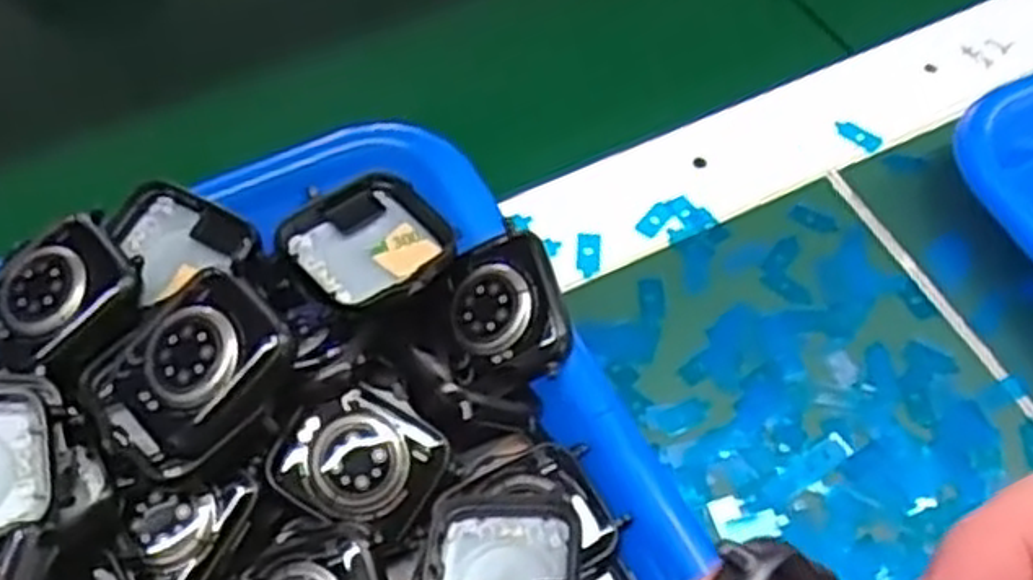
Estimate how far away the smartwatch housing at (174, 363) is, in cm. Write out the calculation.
Edge pixels: (112, 452), (268, 304)
True span ≈ 5.4 cm
Span in the image = √((268 − 112)² + (452 − 304)²) = 215 px
Focal length ≈ 1040 px
Depth = focal length × true span / span in the image = 1040 × 5.4 / 215 = 26.1 cm
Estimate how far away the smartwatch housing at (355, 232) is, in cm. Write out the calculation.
Edge pixels: (323, 195), (414, 290)
True span ≈ 3.7 cm
Span in the image = √((414 − 323)² + (290 − 195)²) = 132 px
Depth = focal length × true span / span in the image = 1040 × 3.7 / 132 = 29.2 cm
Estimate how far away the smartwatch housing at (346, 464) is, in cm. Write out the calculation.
Edge pixels: (297, 420), (425, 505)
True span ≈ 3.9 cm
Span in the image = √((425 − 297)² + (505 − 420)²) = 154 px
Depth = focal length × true span / span in the image = 1040 × 3.9 / 154 = 26.3 cm
